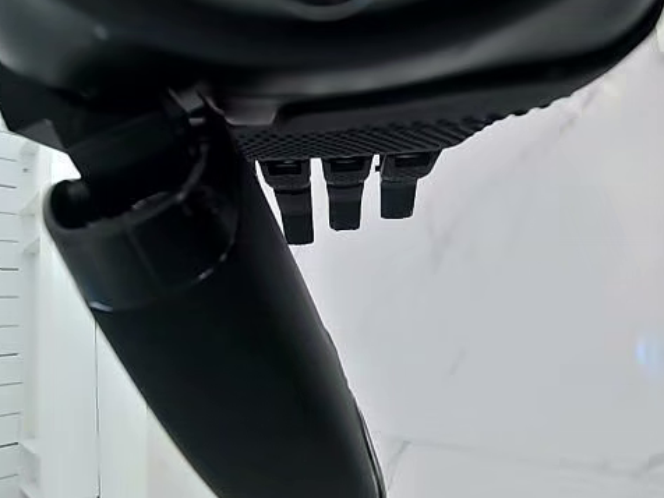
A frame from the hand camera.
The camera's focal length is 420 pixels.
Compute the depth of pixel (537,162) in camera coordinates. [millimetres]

It's roughly 695 mm from the lens.

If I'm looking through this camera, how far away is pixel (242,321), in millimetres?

Estimated at 60 mm.

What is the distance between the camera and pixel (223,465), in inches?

Somewhere near 2.7 in.

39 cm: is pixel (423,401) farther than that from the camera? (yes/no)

Yes.

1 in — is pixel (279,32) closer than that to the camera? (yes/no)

No.

